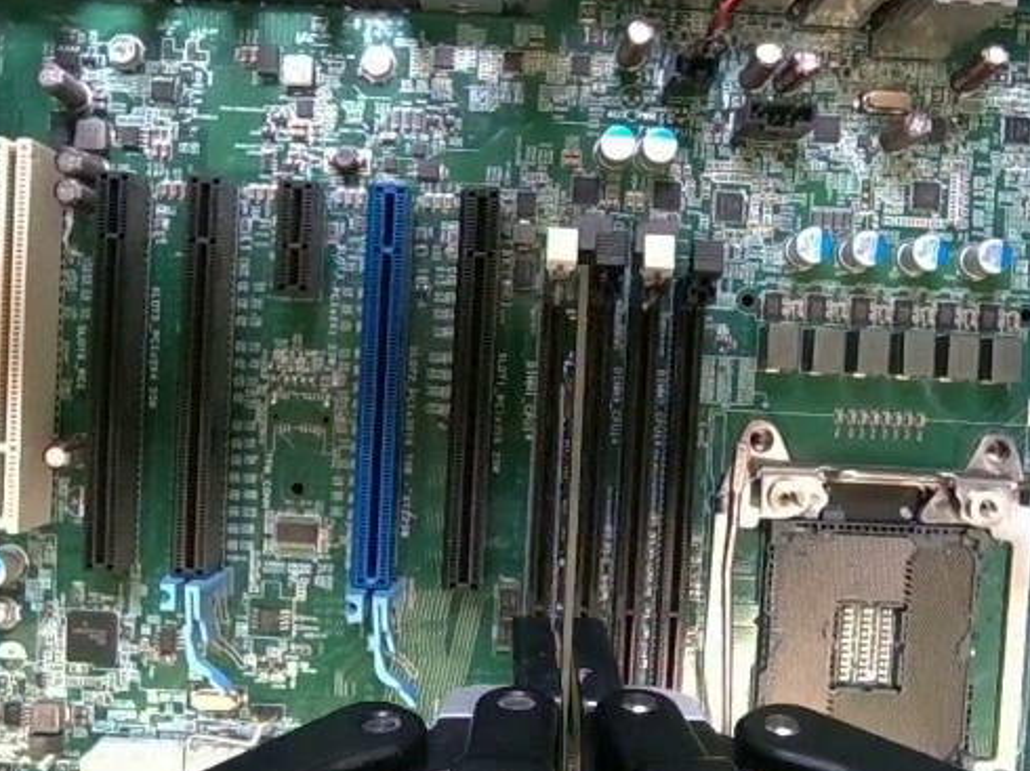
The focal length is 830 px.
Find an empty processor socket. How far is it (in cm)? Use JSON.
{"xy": [875, 610], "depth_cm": 19.3}
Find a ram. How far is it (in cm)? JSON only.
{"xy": [572, 526], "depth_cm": 18.6}
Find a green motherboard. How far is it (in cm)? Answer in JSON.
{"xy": [286, 503], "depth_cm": 19.4}
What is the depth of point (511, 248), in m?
0.192
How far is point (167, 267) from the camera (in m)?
0.192
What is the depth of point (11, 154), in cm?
17.6
